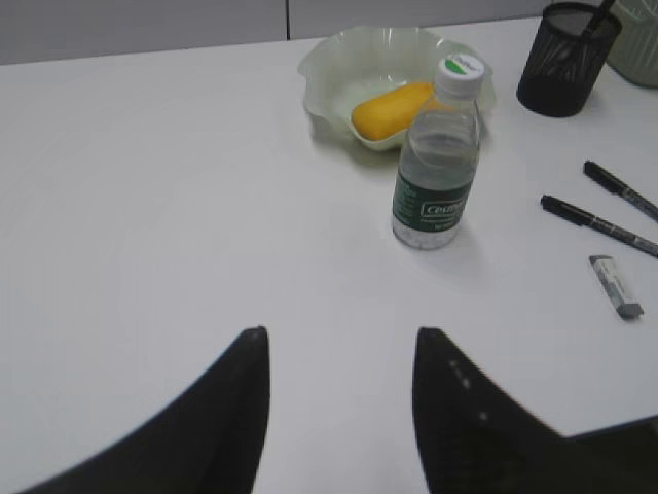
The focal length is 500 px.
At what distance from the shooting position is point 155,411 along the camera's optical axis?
1.141ft

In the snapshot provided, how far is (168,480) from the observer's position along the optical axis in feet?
0.207

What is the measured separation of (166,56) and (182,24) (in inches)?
1.79

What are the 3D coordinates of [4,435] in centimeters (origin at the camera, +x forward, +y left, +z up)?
(33.5, 21.4, -13.7)

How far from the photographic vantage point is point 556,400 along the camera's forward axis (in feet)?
1.176

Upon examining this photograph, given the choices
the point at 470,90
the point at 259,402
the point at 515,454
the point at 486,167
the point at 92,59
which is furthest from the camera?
the point at 92,59

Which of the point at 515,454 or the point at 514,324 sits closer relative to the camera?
the point at 515,454

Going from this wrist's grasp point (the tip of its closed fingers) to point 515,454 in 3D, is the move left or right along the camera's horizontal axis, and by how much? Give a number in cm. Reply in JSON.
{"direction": "right", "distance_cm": 2.3}

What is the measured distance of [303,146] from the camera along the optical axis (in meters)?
0.541

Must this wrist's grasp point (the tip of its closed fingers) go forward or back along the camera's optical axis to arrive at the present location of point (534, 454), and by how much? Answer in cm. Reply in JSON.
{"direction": "back", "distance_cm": 5.1}

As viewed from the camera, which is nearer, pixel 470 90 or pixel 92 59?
pixel 470 90

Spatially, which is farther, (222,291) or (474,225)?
(474,225)

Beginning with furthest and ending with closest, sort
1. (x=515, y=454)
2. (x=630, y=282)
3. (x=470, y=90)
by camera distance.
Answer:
(x=630, y=282) > (x=470, y=90) > (x=515, y=454)

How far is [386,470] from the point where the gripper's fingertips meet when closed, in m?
0.241

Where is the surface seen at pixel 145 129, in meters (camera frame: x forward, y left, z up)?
(0.556, 0.201, 0.109)

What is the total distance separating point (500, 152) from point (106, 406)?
435 mm

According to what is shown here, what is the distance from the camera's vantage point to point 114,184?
0.496 metres

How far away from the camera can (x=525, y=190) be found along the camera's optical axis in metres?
0.502

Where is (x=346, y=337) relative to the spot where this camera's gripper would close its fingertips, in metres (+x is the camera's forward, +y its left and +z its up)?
(0.267, -0.012, -0.051)

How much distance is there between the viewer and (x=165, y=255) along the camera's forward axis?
17.25 inches

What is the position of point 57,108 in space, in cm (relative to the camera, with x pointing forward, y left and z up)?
(57.7, 30.8, 13.6)

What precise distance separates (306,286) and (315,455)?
0.133 meters

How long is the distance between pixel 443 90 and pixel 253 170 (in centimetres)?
23.2

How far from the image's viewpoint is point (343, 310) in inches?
15.90

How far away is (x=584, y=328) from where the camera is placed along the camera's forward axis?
39.8 cm

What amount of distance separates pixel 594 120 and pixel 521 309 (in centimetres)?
29.5

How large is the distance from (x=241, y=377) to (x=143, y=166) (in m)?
0.465
